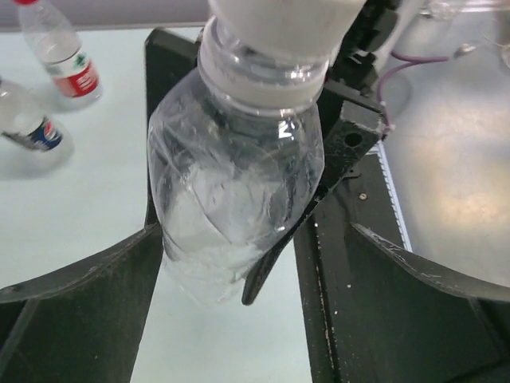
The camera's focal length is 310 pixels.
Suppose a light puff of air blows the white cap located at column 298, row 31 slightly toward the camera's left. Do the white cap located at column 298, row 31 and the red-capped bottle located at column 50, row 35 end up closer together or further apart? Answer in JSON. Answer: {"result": "closer together"}
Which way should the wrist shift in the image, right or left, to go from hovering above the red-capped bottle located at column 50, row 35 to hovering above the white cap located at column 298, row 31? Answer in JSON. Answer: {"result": "right"}
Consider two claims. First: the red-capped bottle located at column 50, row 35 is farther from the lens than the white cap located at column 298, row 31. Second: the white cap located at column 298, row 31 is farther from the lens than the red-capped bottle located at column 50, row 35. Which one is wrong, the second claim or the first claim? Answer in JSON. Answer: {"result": "the second claim"}
